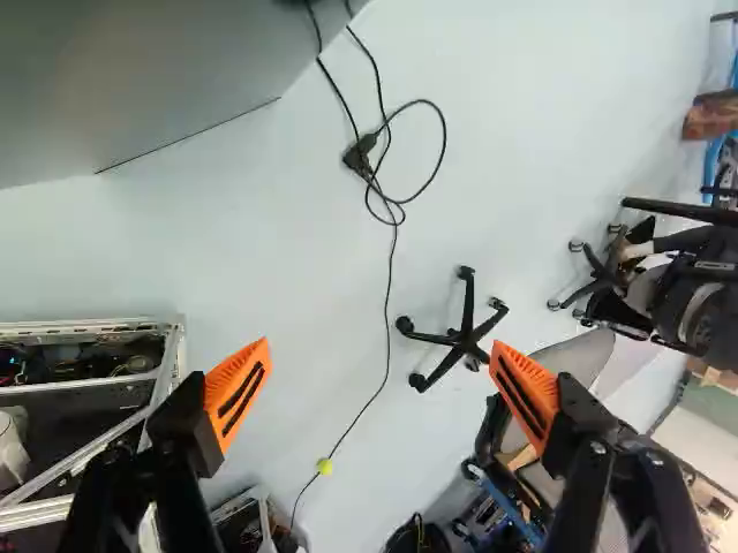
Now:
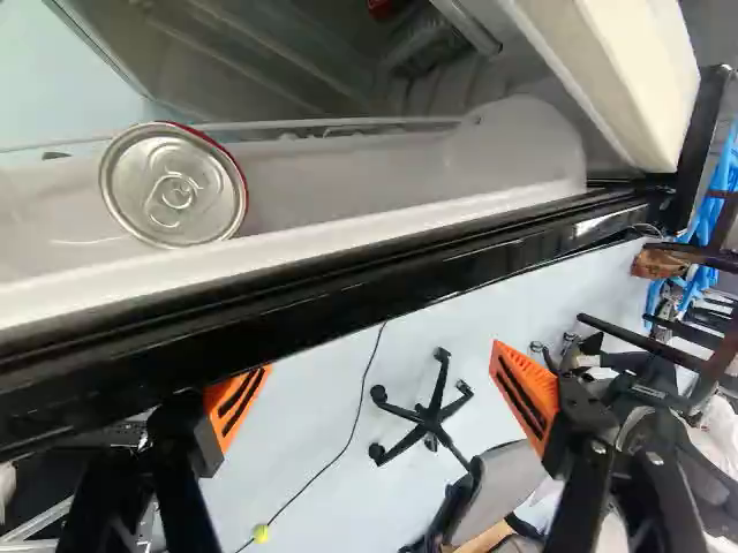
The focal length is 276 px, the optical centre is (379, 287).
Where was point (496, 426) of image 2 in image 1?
[540, 338]
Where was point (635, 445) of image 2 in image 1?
[702, 328]
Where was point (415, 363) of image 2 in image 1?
[438, 285]
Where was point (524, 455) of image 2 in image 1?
[569, 355]
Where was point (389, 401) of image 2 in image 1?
[417, 330]
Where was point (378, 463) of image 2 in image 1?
[420, 390]
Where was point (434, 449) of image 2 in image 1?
[475, 370]
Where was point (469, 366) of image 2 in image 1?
[499, 281]
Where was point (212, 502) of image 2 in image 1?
[270, 446]
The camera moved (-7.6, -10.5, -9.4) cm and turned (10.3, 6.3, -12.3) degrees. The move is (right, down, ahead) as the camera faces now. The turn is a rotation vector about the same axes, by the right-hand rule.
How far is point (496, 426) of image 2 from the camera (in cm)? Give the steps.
Match in image 1: (540, 338)
Lens distortion: small
Without the rotation = (540, 338) rotated by (-10.3, -6.3, 12.3) degrees = (490, 418)
Disparity in y = 418 − 426 = -8 px, too small to triangulate
Estimated depth ≈ 200.5 cm
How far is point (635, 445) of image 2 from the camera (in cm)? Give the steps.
Match in image 1: (702, 328)
Lens distortion: too large to triangulate
Estimated depth ≈ 142.6 cm
